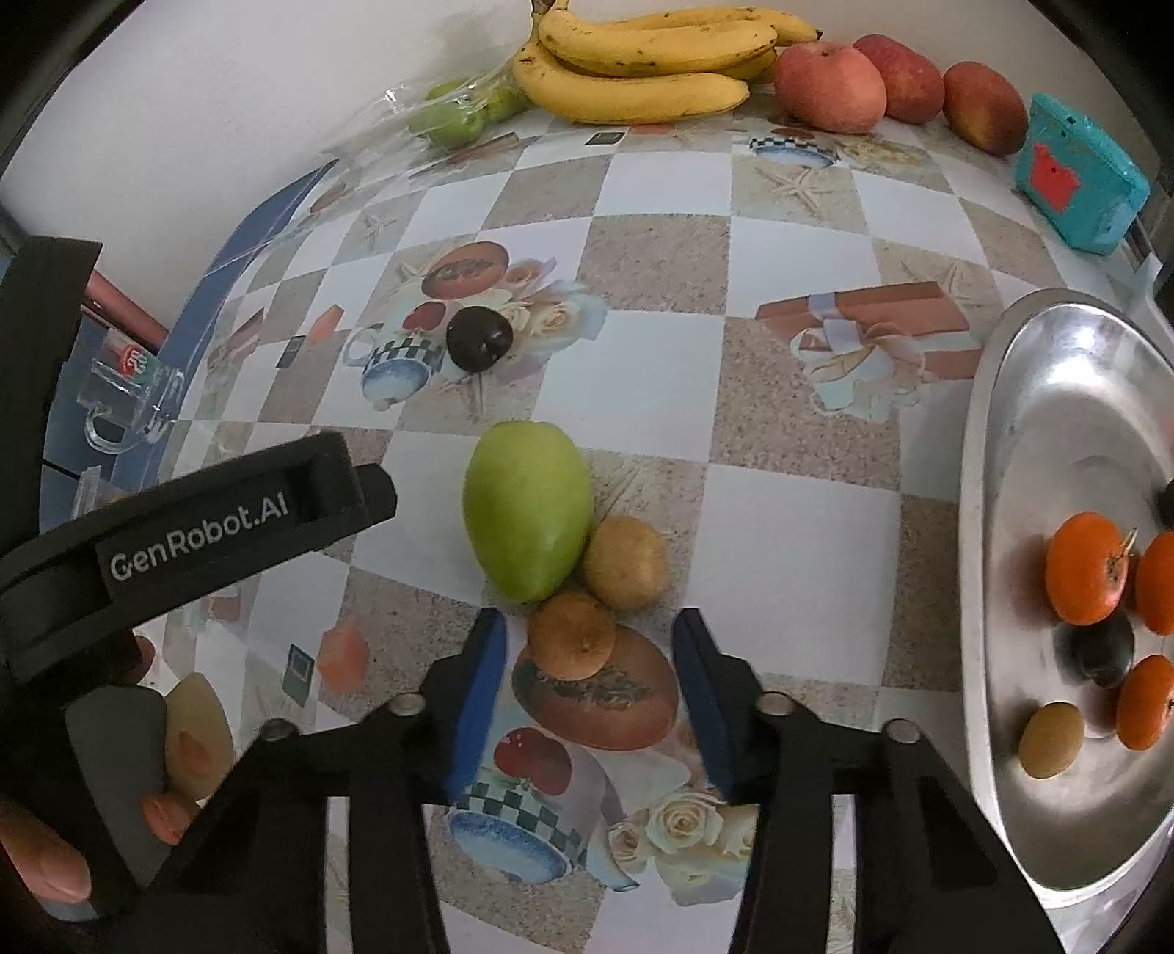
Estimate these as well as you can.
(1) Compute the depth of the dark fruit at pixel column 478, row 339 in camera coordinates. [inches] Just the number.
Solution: 6.4
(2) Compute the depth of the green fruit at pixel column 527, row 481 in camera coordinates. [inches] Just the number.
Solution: 4.6
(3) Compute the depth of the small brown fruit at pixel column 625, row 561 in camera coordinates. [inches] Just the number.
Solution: 4.7
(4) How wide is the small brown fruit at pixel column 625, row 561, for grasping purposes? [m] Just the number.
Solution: 0.023
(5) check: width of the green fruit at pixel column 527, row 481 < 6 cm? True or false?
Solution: true
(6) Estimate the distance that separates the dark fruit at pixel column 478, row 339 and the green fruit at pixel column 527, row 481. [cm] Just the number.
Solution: 7.7
